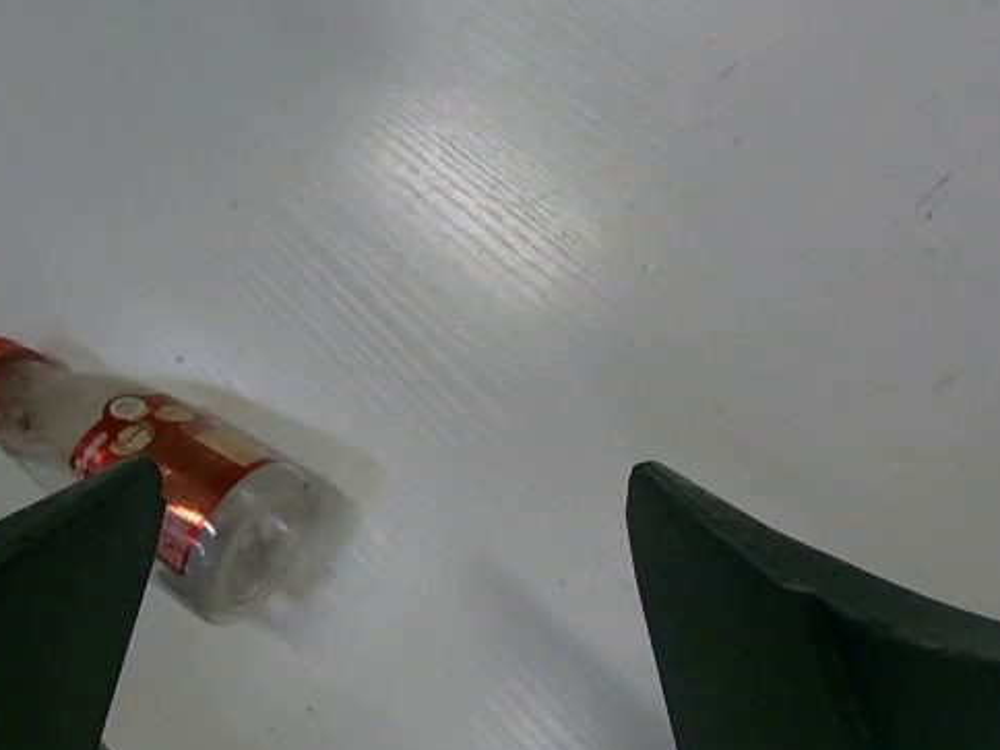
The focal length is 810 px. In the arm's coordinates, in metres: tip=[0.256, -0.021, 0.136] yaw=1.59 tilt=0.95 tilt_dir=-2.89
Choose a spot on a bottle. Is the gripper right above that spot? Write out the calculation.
Bottle: at (240, 505)
Spot straight below the gripper: (521, 449)
Gap right in the picture ~ -0.081 m
Gap up in the picture ~ -0.017 m
Picture right, in the arm's axes = (cos(yaw), sin(yaw)) = (cos(1.59), sin(1.59)) = (-0.019, 1.000)
Picture up, in the arm's axes = (-sin(yaw), cos(yaw)) = (-1.000, -0.019)
Move = gap right * picture right + gap up * picture up = -0.081 * (-0.019, 1.000) + (-0.017) * (-1.000, -0.019) = (0.019, -0.081) m
New position = tip + move = (0.256, -0.021) + (0.019, -0.081) = (0.275, -0.102) m
Length of the move = sqrt(0.019**2 + (-0.081)**2) = 0.083 m
Lined up (within 0.02 m)? 0.083 >= 0.02, so no
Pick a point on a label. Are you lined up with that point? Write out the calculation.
Label: at (203, 457)
Spot straight below the gripper: (521, 449)
Gap right in the picture ~ -0.095 m
Gap up in the picture ~ -0.002 m
Picture right, in the arm's axes = (cos(yaw), sin(yaw)) = (cos(1.59), sin(1.59)) = (-0.019, 1.000)
Picture up, in the arm's axes = (-sin(yaw), cos(yaw)) = (-1.000, -0.019)
Move = gap right * picture right + gap up * picture up = -0.095 * (-0.019, 1.000) + (-0.002) * (-1.000, -0.019) = (0.004, -0.095) m
New position = tip + move = (0.256, -0.021) + (0.004, -0.095) = (0.260, -0.116) m
Length of the move = sqrt(0.004**2 + (-0.095)**2) = 0.095 m
Lined up (within 0.02 m)? 0.095 >= 0.02, so no
